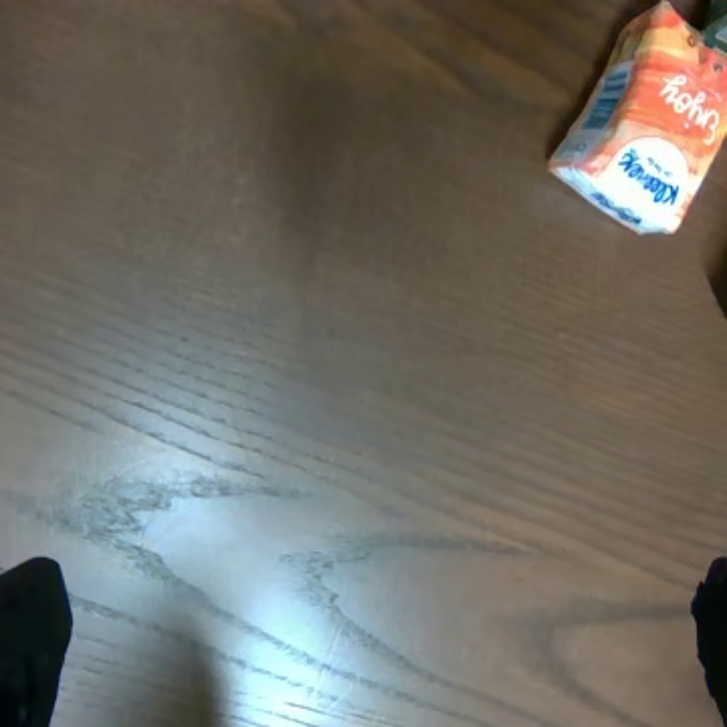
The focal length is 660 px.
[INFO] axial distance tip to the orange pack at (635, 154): 7 in
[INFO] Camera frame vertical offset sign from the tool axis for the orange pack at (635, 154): up
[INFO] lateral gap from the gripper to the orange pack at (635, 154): 4 in right
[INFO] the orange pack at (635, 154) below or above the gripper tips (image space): above
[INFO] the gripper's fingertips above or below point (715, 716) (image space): above
